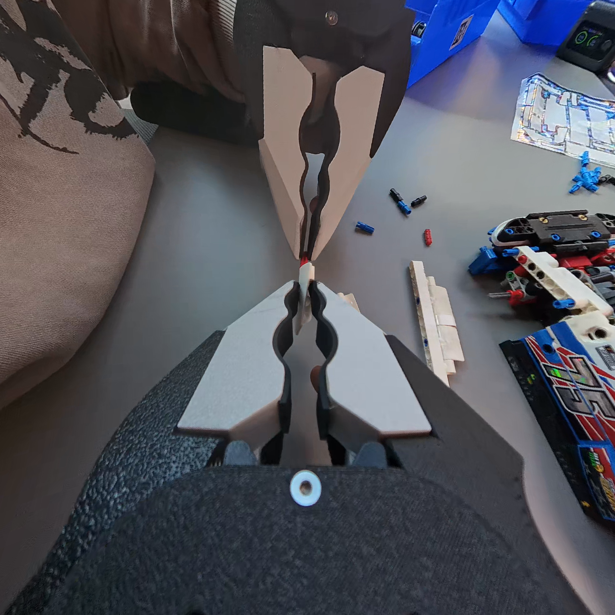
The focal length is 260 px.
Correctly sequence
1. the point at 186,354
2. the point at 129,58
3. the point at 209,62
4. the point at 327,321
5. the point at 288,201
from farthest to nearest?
the point at 129,58 > the point at 209,62 > the point at 186,354 > the point at 288,201 > the point at 327,321

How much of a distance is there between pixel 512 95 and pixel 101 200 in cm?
49.4

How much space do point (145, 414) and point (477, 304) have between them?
216 millimetres

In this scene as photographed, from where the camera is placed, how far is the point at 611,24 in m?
0.353

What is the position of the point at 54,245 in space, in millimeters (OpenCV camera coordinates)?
(-150, -37, 153)

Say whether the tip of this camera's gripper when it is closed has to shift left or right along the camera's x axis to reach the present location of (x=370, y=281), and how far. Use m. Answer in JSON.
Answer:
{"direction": "right", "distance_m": 0.048}

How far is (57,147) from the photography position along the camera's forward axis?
0.539ft

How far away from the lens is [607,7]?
0.349 m

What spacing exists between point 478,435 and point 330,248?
17.2 centimetres

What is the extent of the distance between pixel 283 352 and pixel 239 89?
0.826 ft

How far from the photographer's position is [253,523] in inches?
1.77

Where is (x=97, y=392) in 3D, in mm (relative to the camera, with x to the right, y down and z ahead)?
(-124, 50, 153)

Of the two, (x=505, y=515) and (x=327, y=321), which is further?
(x=327, y=321)

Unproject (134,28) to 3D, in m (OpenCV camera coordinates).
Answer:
(-0.150, -0.242, 0.224)

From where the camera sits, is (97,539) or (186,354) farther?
(186,354)

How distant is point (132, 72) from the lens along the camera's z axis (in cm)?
25.6

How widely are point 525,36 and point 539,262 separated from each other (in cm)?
51.5

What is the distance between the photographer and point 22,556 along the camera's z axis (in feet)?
0.391

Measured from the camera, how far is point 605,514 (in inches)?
5.13

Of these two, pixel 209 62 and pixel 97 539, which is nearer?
pixel 97 539

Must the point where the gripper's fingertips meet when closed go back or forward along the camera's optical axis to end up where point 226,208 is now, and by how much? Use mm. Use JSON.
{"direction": "forward", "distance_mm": 73}

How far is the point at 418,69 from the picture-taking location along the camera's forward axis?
12.54 inches

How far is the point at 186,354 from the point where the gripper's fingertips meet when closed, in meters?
0.091

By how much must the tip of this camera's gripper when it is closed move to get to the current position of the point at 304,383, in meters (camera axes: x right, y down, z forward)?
(-0.002, 0.062, 0.009)

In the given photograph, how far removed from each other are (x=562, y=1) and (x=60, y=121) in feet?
2.167

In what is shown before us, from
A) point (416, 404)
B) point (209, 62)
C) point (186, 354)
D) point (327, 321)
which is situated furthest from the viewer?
point (209, 62)

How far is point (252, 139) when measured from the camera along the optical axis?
0.262m
